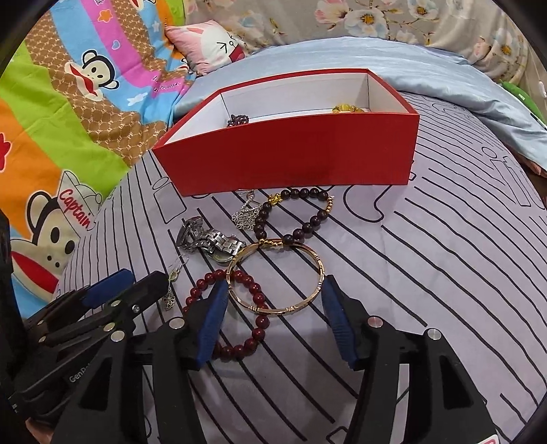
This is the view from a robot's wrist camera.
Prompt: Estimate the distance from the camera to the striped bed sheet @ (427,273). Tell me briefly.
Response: It's roughly 10.9 centimetres from the lens.

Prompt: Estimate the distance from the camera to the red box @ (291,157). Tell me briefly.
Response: It's roughly 15.7 centimetres from the lens.

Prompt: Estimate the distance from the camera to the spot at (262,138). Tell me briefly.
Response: It's roughly 14.5 centimetres from the lens.

